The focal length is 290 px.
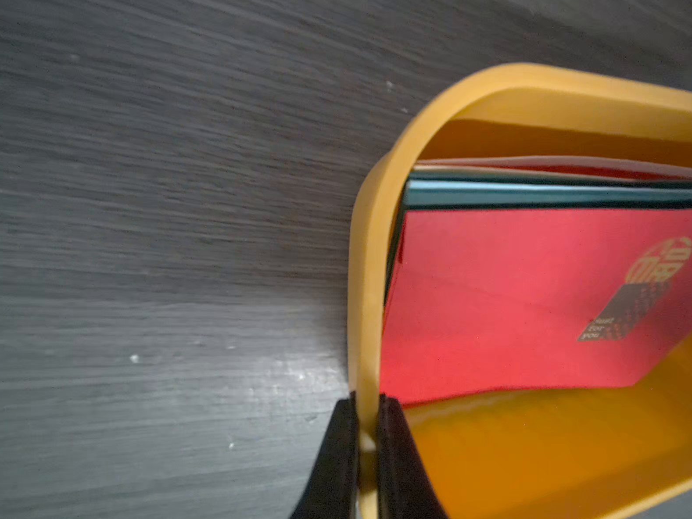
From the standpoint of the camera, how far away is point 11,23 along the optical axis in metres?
0.098

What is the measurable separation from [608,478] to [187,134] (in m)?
0.231

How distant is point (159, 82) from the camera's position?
0.110 metres

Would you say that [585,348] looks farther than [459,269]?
Yes

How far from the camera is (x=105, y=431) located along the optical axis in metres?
0.128

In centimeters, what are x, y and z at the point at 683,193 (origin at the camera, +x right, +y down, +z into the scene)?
(11.7, -2.1, 9.5)

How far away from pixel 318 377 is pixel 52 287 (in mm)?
110

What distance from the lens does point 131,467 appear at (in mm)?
133

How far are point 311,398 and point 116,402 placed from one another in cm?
8.1

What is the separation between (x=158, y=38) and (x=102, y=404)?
135 mm

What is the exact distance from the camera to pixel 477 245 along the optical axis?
8.8 centimetres

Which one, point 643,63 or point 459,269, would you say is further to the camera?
point 643,63

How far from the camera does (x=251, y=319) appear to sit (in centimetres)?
13.4

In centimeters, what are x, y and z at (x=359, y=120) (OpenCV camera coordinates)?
(0.6, -5.8, 13.0)

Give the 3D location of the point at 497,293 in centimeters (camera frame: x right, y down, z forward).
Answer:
(5.4, 1.1, 10.2)

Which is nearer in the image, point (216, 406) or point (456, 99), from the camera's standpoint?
point (456, 99)

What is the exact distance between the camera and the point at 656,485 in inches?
5.11

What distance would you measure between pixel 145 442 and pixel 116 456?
0.039 ft

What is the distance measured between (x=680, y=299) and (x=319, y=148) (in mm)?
172

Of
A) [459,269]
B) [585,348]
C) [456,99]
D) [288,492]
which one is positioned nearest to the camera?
[456,99]

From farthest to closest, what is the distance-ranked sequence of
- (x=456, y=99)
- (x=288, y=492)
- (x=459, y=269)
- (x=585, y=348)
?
1. (x=288, y=492)
2. (x=585, y=348)
3. (x=459, y=269)
4. (x=456, y=99)

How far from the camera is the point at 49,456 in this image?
12.5cm

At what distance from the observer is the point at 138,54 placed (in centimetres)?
10.7
